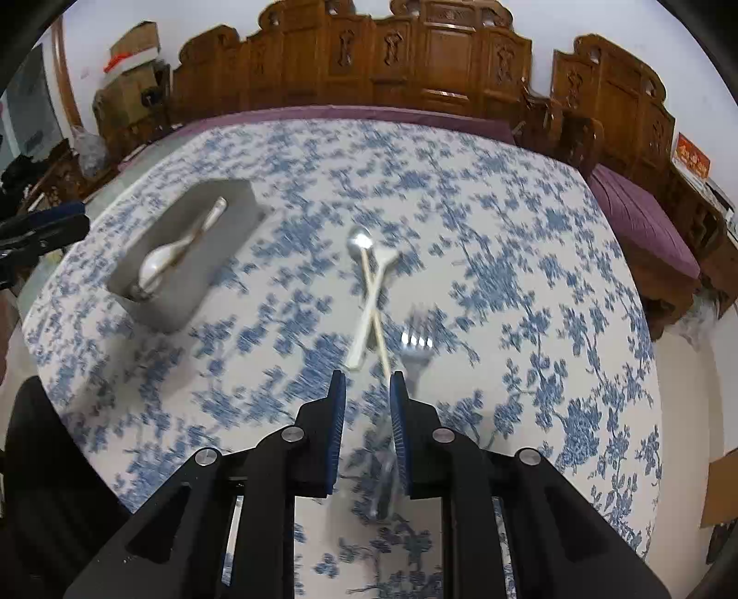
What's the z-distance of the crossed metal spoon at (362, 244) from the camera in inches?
About 11.7 in.

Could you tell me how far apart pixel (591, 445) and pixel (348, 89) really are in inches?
About 56.7 in.

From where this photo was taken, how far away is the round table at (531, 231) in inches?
About 12.8 in.

